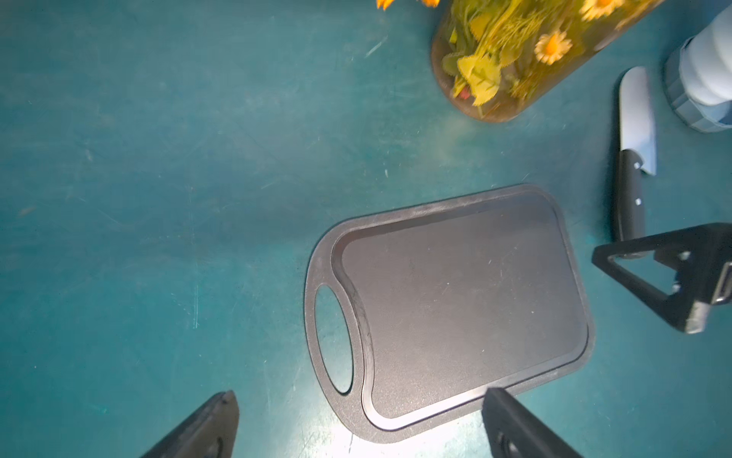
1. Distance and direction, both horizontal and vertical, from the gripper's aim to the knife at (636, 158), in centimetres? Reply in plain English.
Shift 34.0cm right and 2.9cm up.
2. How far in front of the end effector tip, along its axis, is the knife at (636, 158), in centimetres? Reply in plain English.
It's 26.3cm.
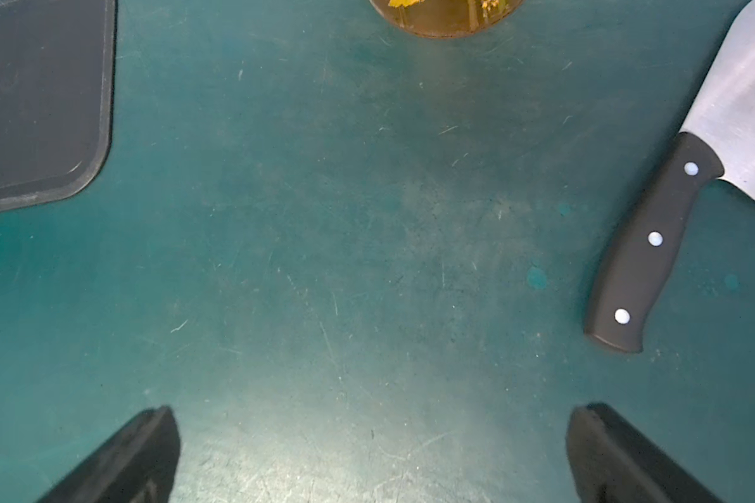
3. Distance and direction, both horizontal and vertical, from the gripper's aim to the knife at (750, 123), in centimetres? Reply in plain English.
Shift 24.0cm right and 1.1cm up.
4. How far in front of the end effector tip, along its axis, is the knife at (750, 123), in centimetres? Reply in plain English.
It's 20.3cm.
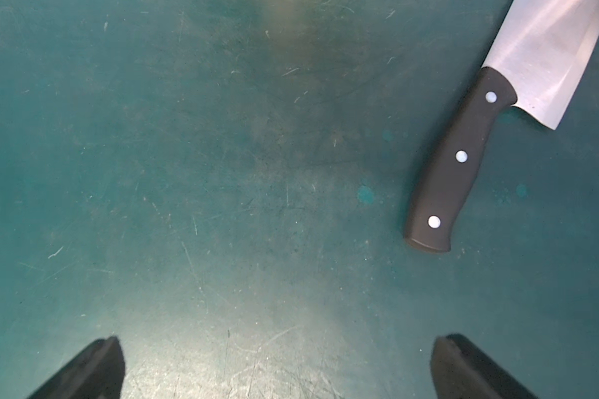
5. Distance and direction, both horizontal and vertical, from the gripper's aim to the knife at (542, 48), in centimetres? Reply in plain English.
Shift 20.2cm right and 5.6cm up.
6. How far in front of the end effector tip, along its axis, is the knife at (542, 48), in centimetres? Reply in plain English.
It's 21.0cm.
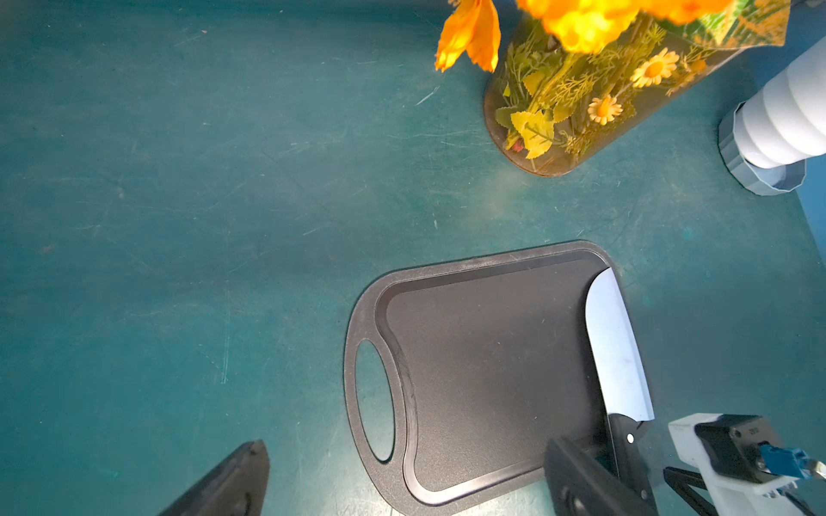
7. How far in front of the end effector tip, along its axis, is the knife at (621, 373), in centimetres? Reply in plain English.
It's 16.2cm.
